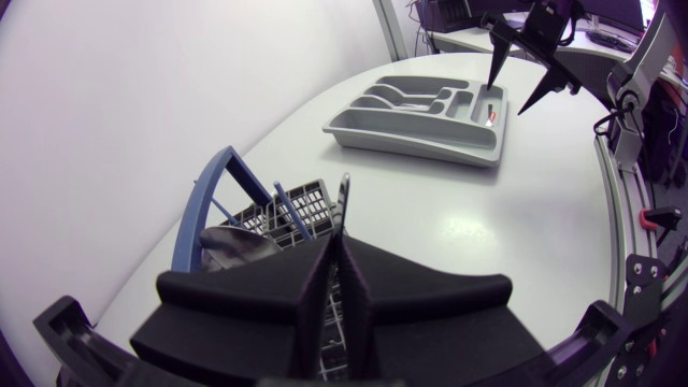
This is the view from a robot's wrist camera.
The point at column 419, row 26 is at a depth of 131 centimetres.
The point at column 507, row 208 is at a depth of 28 centimetres.
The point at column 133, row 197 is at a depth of 49 centimetres.
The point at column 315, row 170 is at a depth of 51 centimetres.
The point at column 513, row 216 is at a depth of 26 centimetres.
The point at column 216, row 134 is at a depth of 66 centimetres.
